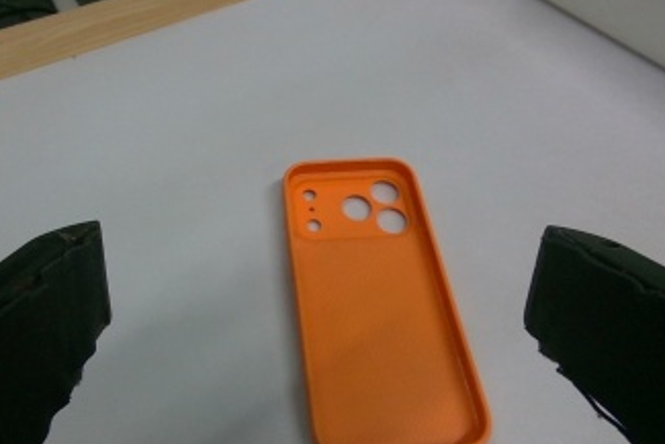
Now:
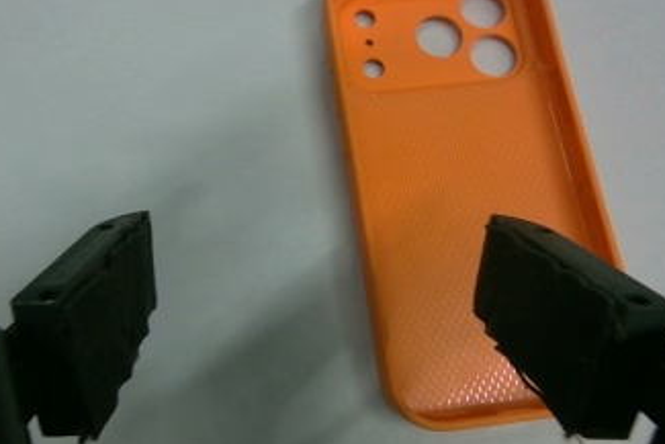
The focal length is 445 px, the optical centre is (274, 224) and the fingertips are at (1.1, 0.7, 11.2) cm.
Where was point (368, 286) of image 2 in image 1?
[304, 366]
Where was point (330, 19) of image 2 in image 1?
[285, 194]
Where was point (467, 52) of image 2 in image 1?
[375, 218]
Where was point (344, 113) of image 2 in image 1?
[292, 253]
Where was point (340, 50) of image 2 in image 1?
[292, 213]
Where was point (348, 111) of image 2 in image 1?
[295, 251]
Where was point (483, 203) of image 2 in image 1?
[385, 316]
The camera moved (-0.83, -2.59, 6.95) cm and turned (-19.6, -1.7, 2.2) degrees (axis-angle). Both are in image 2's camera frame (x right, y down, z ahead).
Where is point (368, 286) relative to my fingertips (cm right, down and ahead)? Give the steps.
Same point in image 1: (304, 366)
Lens distortion: small
Without the rotation = (304, 366) rotated by (19.6, 1.7, -2.2) degrees = (318, 208)
Parallax in y = 208 − 286 = -78 px
Pixels from centre = 208 − 224 = -16 px
Depth = (focal length × move down − pixels from centre × move ahead) / parallax = (445 × (-2.59) − (-16) × 6.95) / (-78) = (-1152.55 − (-111.2)) / (-78) = -1041.35 / (-78) = 13.4 cm
Right of the camera = (x − centre x) × depth / focal length = (368 − 274) × 13.4 / 445 = 2.8 cm
Down from the camera = (y − centre y) × depth / focal length = (286 − 224) × 13.4 / 445 = 1.9 cm
Offset = (right, down, depth) − fingertips = (2.8, 1.9, 13.4) − (1.1, 0.7, 11.2) = (1.7, 1.2, 2.2) cm
Between the fingers? no
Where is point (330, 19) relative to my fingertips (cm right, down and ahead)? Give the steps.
Same point in image 1: (285, 194)
Lens distortion: small
Without the rotation = (285, 194) rotated by (19.6, 1.7, -2.2) degrees = (296, 30)
Parallax in x = 296 − 330 = -34 px
Pixels from centre = 296 − 274 = 22 px
Depth = (focal length × move right − pixels from centre × move ahead) / parallax = (445 × (-0.83) − 22 × 6.95) / (-34) = (-369.35 − 152.9) / (-34) = -522.25 / (-34) = 15.4 cm
Right of the camera = (x − centre x) × depth / focal length = (330 − 274) × 15.4 / 445 = 1.9 cm
Down from the camera = (y − centre y) × depth / focal length = (19 − 224) × 15.4 / 445 = -7.1 cm
Offset = (right, down, depth) − fingertips = (1.9, -7.1, 15.4) − (1.1, 0.7, 11.2) = (0.8, -7.8, 4.2) cm
Between the fingers? no
